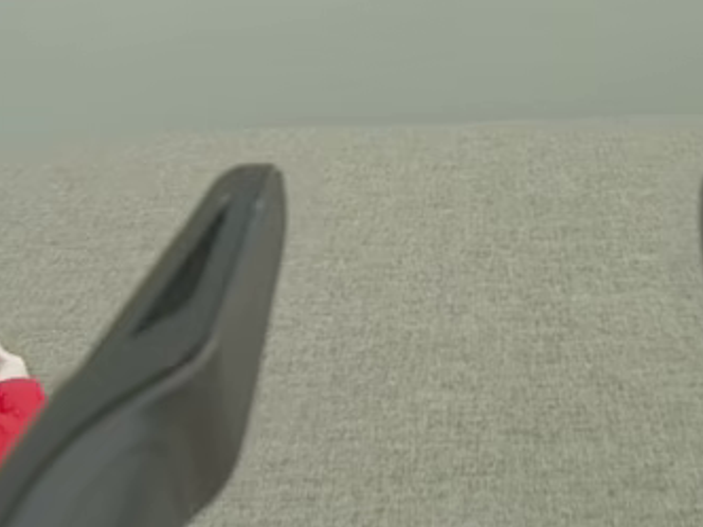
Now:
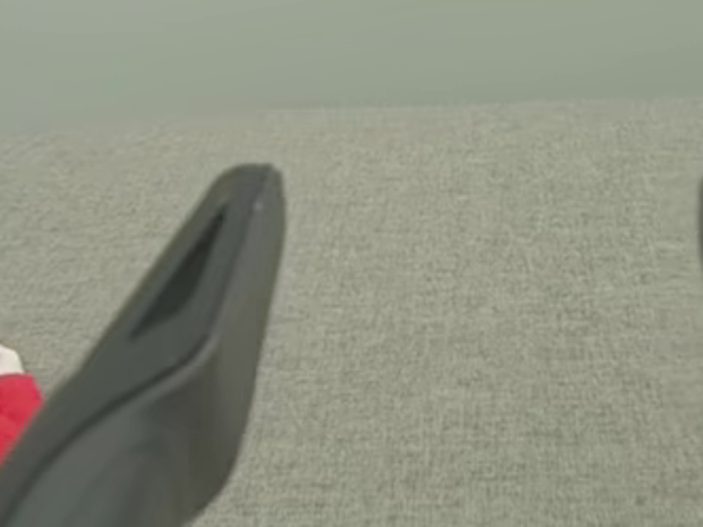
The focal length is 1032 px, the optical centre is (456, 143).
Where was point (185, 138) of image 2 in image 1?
[179, 155]
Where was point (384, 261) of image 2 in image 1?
[372, 271]
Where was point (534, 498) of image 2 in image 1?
[513, 491]
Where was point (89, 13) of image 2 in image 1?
[83, 33]
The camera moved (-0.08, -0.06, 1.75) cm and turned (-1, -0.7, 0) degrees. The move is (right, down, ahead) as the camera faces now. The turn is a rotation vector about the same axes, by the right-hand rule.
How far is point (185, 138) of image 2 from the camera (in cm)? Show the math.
Match in image 1: (179, 155)
Lens distortion: small
Without the rotation = (179, 155) rotated by (1, 0.7, 0) degrees = (192, 137)
Shift in x = 192 - 185 = 7 px, too small to triangulate
Estimated depth ≈ 42.2 cm
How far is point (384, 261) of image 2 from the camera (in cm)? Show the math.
Match in image 1: (372, 271)
Lens distortion: small
Without the rotation = (372, 271) rotated by (1, 0.7, 0) degrees = (385, 253)
Shift in y = 253 - 261 = -8 px, too small to triangulate
Estimated depth ≈ 32.6 cm
